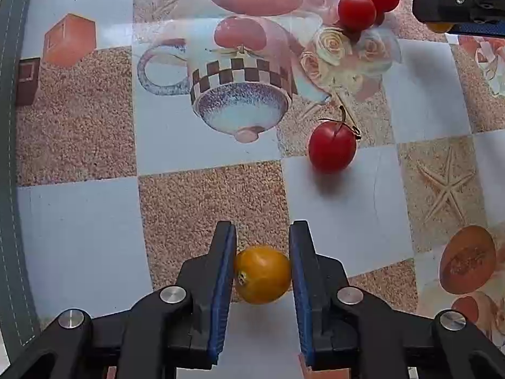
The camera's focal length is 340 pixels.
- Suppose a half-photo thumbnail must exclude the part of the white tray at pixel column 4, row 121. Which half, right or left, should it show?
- right
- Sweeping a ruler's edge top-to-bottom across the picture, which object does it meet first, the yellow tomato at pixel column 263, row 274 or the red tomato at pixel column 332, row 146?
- the red tomato
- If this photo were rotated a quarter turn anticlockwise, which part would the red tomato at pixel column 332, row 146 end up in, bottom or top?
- top
